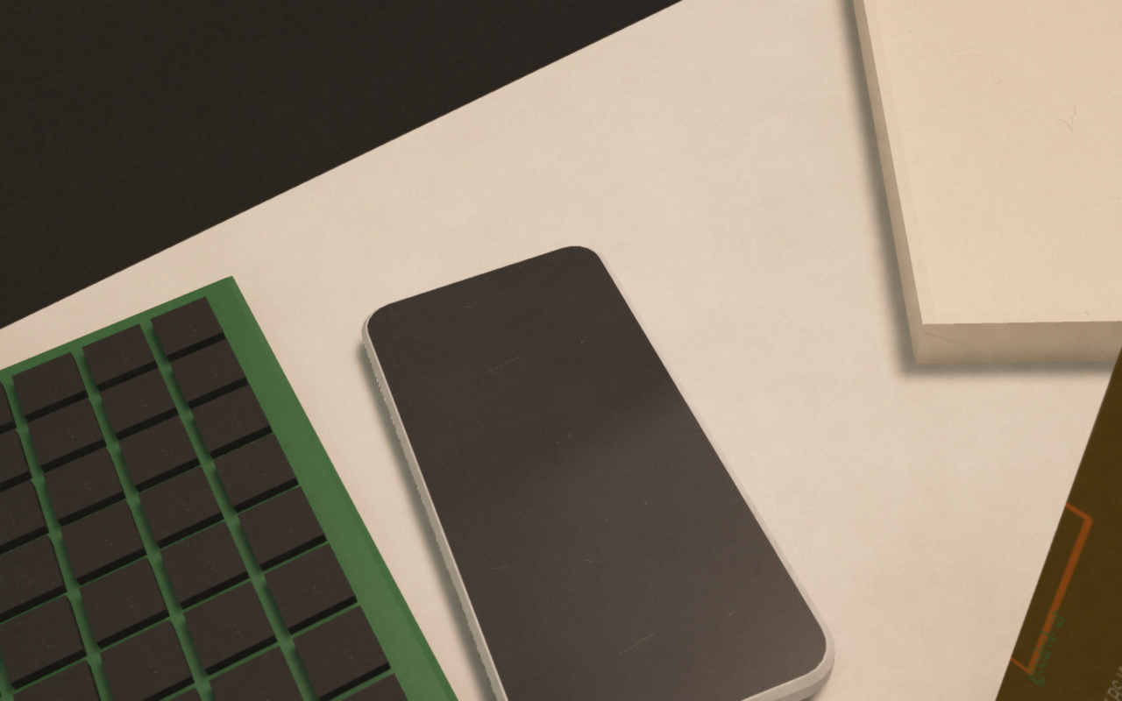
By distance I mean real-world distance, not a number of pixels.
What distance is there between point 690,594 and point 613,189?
0.493ft

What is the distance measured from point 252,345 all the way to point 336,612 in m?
0.089

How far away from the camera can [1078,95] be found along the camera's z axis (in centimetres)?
39.4

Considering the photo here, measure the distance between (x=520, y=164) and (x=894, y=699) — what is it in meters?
0.206

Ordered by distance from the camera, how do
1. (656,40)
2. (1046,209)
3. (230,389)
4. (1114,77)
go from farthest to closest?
(656,40)
(1114,77)
(1046,209)
(230,389)

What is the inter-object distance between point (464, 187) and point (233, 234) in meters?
0.073

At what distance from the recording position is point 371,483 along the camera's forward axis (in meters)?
0.319

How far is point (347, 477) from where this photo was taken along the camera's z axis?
1.052 feet

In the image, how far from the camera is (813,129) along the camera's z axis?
0.399 m

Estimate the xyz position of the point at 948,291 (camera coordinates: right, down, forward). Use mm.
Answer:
(106, -16, 342)

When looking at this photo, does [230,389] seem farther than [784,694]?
Yes

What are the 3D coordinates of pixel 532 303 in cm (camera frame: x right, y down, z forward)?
(-0.8, -1.3, 34.5)

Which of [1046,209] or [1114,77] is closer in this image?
[1046,209]

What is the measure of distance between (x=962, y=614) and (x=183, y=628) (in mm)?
173

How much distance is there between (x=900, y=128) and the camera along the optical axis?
390 mm

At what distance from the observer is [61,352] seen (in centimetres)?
34.0

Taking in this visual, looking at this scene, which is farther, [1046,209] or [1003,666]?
[1046,209]

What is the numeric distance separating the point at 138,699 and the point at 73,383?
99 millimetres

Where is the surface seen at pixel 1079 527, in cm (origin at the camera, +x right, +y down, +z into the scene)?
(6.5, 2.2, 15.8)

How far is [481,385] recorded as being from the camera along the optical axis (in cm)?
32.7

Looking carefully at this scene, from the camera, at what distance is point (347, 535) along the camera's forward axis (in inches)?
11.47

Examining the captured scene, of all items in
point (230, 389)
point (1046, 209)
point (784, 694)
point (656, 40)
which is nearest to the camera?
point (784, 694)

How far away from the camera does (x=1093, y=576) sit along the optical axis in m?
0.161
